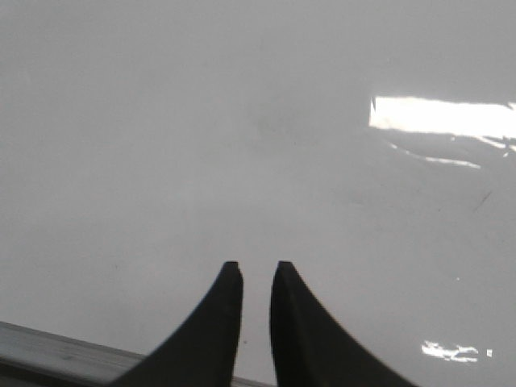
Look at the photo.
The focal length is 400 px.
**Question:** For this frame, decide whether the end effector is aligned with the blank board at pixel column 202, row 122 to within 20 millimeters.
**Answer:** No.

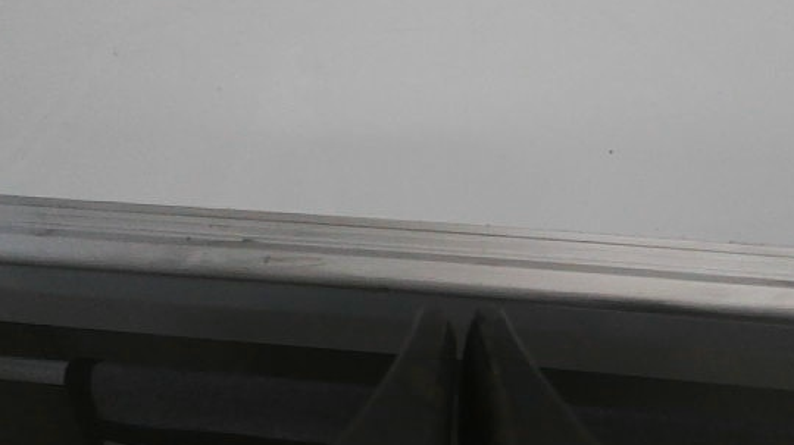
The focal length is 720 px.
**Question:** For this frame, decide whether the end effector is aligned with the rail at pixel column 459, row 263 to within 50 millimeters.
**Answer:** Yes.

